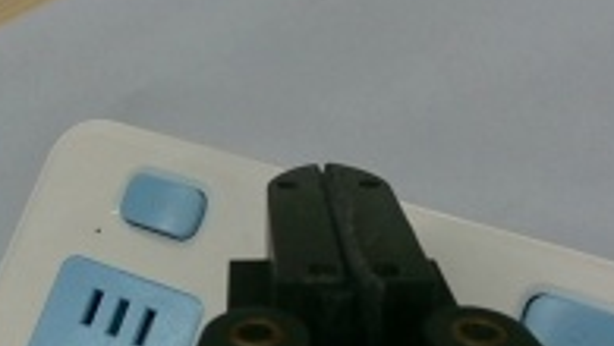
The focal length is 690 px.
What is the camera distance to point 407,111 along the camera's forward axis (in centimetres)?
17.6

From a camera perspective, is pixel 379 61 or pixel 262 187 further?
pixel 379 61

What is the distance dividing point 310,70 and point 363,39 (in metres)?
0.017

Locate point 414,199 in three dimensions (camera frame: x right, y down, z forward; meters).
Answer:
(0.026, 0.007, 0.169)

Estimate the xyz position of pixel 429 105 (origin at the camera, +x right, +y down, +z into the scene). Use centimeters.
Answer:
(3.1, -1.7, 17.6)

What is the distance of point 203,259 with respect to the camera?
0.456 feet

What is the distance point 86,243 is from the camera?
14.4cm

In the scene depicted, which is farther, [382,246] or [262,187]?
[262,187]

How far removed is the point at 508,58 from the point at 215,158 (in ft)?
0.267

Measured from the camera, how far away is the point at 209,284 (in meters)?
0.137

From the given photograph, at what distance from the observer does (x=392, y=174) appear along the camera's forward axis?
0.564 feet

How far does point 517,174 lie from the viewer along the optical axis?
167 millimetres

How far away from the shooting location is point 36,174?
185mm

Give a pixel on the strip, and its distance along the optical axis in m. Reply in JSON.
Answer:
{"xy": [121, 331], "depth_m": 0.137}

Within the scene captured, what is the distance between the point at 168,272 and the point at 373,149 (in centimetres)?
6.3

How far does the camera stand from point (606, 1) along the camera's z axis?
0.178m

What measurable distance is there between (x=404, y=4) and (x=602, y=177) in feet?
0.220
